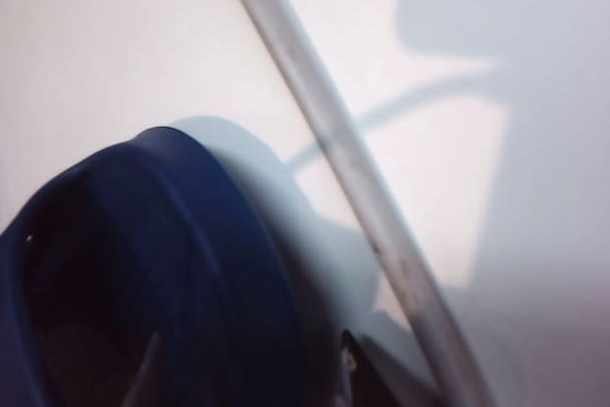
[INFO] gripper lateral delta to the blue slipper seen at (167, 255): 25 mm left
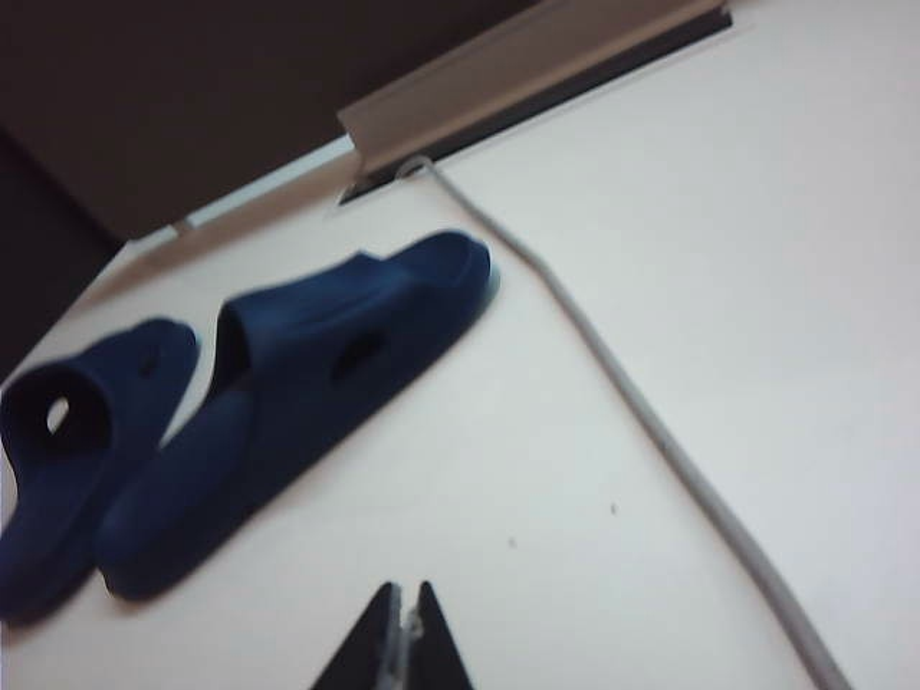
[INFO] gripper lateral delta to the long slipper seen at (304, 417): 82 mm left
